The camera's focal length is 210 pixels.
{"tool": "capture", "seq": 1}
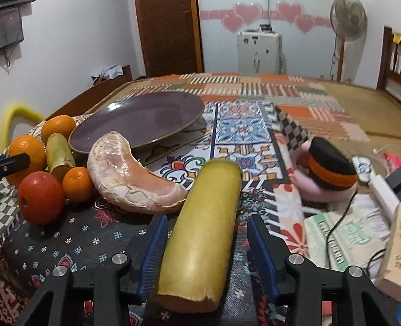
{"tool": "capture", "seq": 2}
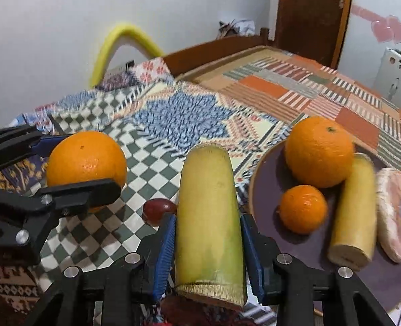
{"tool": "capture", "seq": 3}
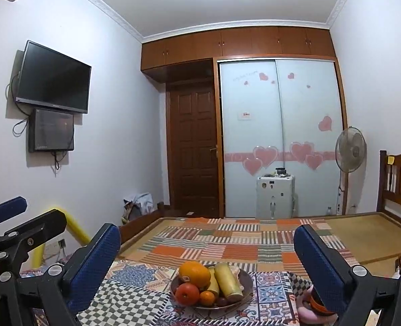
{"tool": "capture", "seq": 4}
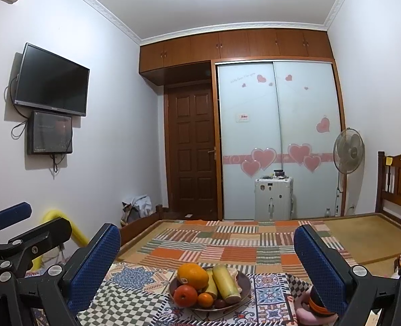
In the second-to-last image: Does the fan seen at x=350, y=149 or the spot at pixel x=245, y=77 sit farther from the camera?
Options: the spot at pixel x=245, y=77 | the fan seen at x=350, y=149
the spot at pixel x=245, y=77
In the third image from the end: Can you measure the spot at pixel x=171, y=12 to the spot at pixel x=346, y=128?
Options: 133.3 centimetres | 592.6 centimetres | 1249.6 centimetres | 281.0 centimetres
133.3 centimetres
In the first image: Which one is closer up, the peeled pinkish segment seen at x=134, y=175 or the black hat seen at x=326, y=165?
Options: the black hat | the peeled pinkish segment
the peeled pinkish segment
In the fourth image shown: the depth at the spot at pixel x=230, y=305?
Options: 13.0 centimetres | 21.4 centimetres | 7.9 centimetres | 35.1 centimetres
35.1 centimetres
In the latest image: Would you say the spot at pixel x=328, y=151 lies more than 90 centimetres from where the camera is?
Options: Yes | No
Yes
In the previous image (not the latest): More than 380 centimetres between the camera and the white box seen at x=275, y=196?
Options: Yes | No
No
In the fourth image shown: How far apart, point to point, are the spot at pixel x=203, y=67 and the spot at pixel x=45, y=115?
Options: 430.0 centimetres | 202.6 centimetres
202.6 centimetres
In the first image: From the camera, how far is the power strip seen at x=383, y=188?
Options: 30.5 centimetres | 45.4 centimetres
30.5 centimetres
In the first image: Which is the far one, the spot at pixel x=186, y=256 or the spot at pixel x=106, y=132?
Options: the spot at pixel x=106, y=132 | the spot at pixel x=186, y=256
the spot at pixel x=106, y=132
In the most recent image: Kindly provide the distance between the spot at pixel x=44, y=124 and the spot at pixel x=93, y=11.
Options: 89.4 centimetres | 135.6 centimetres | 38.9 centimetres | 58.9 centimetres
135.6 centimetres
